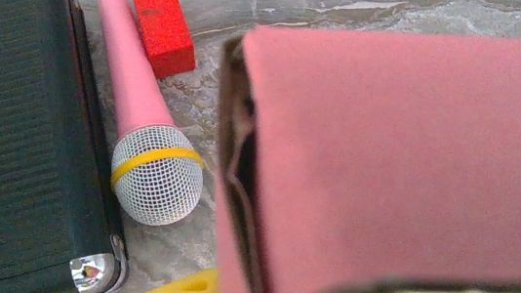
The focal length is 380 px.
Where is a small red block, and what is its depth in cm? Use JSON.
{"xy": [163, 25], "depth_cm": 25.1}
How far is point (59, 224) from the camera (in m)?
0.170
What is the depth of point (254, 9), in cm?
29.3
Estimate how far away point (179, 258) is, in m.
0.229
